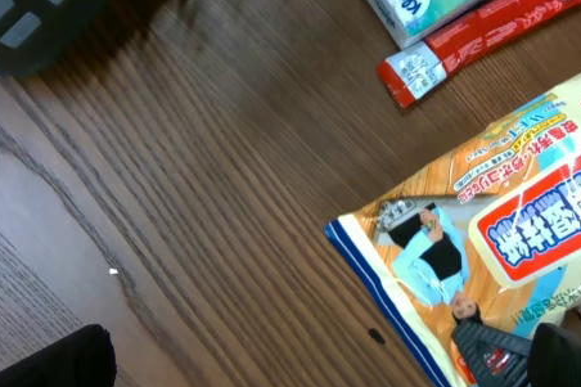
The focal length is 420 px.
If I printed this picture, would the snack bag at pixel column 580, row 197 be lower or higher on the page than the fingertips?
higher

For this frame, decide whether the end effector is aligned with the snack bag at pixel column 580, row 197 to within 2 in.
no

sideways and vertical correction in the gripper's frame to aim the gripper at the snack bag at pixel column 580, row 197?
14.1 cm right; 2.6 cm down

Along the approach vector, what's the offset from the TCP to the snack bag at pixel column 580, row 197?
13.3 cm

